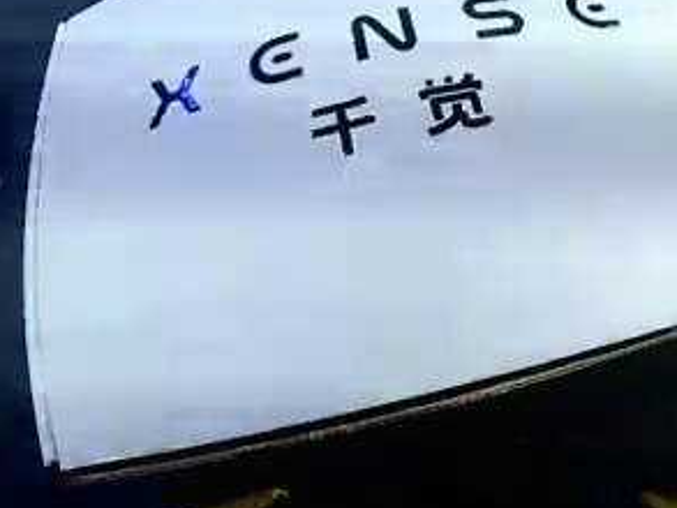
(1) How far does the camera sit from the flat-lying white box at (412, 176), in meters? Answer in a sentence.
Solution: The estimated depth of the flat-lying white box at (412, 176) from the camera is 0.101 m.
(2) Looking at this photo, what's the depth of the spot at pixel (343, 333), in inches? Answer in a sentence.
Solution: The distance from the camera to the spot at pixel (343, 333) is 3.7 in.
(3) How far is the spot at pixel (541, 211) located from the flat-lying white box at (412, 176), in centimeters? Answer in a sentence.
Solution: Measured point to point, the spot at pixel (541, 211) and the flat-lying white box at (412, 176) are 2.8 cm apart.
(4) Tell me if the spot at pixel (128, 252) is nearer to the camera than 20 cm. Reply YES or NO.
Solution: YES
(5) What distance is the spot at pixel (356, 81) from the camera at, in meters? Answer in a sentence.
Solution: The z-distance from the camera to the spot at pixel (356, 81) is 0.109 m.
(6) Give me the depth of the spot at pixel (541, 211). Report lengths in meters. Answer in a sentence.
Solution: The estimated depth of the spot at pixel (541, 211) from the camera is 0.093 m.
